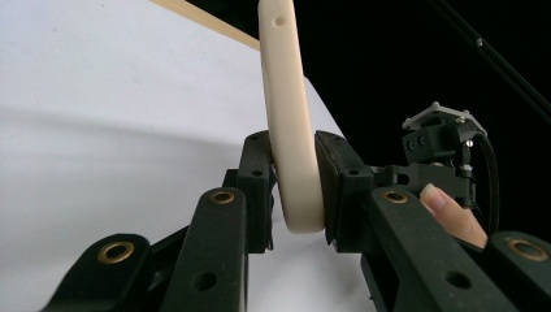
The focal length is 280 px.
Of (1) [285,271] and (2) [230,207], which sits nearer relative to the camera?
(2) [230,207]

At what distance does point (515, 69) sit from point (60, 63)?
1146 millimetres

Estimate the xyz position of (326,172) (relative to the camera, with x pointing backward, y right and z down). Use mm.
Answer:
(-92, 17, 5)

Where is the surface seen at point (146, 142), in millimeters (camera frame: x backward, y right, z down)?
(-216, -99, -11)

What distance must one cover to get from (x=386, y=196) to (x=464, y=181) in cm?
18.4

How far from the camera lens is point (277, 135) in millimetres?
97

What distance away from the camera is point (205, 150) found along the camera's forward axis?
0.260 metres

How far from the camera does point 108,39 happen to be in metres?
0.249

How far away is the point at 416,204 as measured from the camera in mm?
71

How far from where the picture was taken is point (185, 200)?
0.693 ft

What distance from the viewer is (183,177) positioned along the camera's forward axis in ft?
0.732

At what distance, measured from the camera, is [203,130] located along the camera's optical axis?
272 mm

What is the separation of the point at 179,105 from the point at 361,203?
22.7 cm

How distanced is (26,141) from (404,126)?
0.970ft

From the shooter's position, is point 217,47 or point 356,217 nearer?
point 356,217

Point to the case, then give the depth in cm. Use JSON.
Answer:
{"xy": [290, 130], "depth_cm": 9.7}

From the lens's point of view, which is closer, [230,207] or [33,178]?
[230,207]

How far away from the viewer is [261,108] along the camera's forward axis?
385mm
